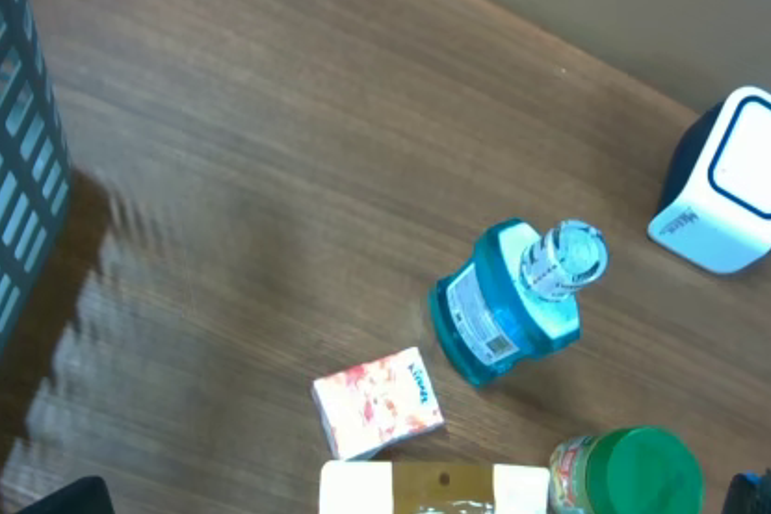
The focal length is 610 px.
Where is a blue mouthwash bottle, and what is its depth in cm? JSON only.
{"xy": [504, 301], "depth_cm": 31.9}
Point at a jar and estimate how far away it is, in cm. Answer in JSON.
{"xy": [628, 481], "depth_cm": 35.0}
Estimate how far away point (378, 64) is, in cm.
49.3
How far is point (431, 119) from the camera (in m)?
0.49
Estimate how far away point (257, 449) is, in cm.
38.2
